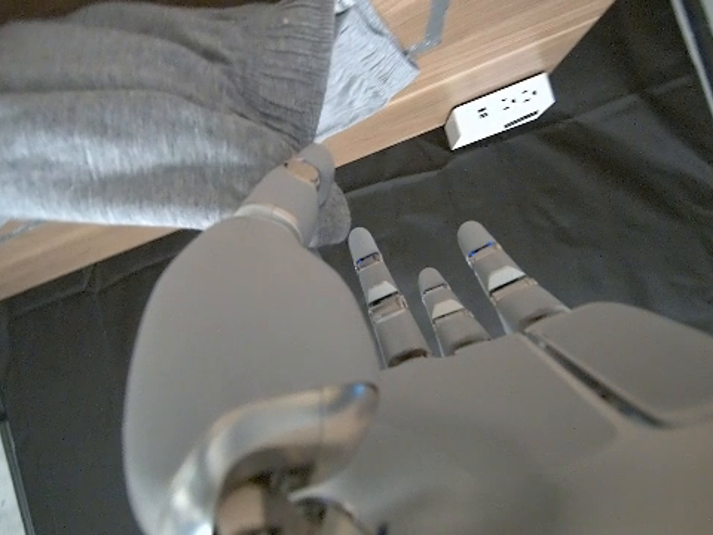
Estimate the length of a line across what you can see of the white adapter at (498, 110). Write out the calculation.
True span ≈ 6.3 cm
Edge pixels: (492, 93), (506, 130)
Span in the image = sqrt((506 - 492)^2 + (130 - 93)^2) = 40 px
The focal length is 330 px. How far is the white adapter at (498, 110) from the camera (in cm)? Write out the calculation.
Distance = focal length * true span / span in the image = 330 * 6.3 / 40 = 52.0 cm
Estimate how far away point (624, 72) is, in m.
0.523
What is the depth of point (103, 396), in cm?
76.8
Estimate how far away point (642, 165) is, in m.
0.521
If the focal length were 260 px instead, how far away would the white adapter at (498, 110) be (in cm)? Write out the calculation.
Distance = focal length * true span / span in the image = 260 * 6.3 / 40 = 41.0 cm
